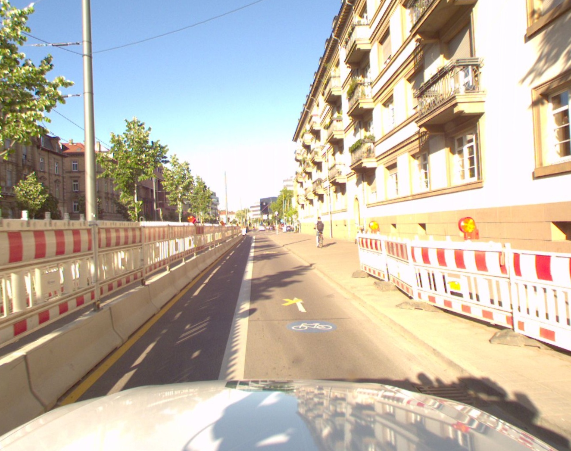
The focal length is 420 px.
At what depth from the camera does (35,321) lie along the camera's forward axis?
3547mm

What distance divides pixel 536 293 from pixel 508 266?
2.81m

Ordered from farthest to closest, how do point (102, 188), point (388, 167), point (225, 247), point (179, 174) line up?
point (102, 188), point (179, 174), point (225, 247), point (388, 167)

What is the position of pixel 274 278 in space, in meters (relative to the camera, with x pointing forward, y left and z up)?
(11.45, 0.35, -1.42)

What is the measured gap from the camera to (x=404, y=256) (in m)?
7.32

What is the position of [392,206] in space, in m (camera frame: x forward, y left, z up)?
(20.67, -5.09, 0.93)

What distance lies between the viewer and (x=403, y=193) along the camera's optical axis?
1905 centimetres

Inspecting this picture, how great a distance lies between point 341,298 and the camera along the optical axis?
27.3 feet

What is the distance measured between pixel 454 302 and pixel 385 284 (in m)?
2.53

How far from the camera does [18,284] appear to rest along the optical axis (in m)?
3.35

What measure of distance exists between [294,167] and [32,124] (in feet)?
179

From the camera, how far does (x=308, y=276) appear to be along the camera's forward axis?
11647 millimetres

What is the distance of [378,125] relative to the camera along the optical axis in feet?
73.1

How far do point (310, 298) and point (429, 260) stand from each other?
8.41 ft

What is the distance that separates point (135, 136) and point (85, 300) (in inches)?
525

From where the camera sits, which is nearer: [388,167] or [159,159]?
[159,159]

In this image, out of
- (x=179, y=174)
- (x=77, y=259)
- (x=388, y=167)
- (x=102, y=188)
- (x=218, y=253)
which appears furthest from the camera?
(x=102, y=188)

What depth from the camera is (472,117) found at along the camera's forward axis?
12.7 m

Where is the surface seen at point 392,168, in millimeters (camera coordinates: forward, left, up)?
(20997, -5184, 2760)

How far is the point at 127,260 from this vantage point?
21.1ft

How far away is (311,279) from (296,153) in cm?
5075

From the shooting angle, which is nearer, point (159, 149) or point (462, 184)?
point (462, 184)

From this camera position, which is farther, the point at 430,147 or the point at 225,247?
the point at 225,247
